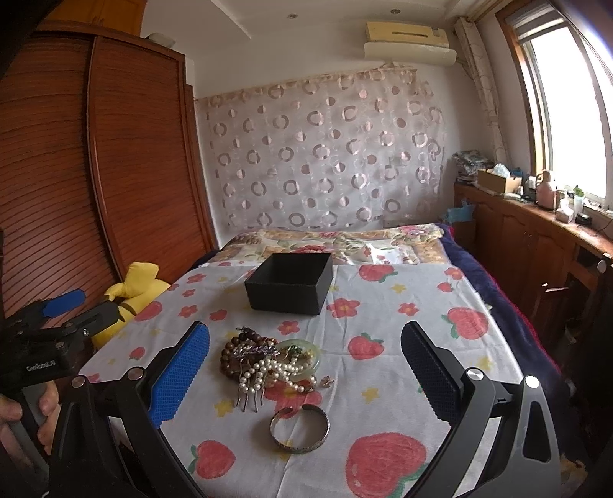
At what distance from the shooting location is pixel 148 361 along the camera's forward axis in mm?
292

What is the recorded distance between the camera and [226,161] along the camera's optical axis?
2.137 metres

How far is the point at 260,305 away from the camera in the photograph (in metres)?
0.401

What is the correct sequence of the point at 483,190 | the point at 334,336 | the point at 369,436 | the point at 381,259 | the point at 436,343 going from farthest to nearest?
the point at 483,190 > the point at 381,259 > the point at 334,336 > the point at 436,343 > the point at 369,436

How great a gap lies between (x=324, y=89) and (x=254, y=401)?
2266mm

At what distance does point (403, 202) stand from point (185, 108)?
194.3 centimetres

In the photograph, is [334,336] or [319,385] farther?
[334,336]

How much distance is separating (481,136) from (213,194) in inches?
111.00

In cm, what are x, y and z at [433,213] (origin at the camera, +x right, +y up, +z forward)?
(123.0, 43.6, 200.4)

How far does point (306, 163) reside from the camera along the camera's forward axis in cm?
205.4

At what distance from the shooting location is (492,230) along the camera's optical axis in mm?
1322

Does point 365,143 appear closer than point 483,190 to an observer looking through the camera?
No

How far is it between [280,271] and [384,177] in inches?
72.89

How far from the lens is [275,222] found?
92.02 inches

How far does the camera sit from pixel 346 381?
9.87 inches

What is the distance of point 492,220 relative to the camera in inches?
51.78

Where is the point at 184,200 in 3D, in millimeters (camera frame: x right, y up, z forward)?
(-713, 340, 1223)

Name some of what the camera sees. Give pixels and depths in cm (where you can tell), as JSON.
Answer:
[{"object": "green bangle", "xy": [312, 354]}, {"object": "black box", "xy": [289, 284]}, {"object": "metal hair comb", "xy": [256, 350], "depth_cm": 28.7}, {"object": "silver cuff bracelet", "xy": [299, 429]}]
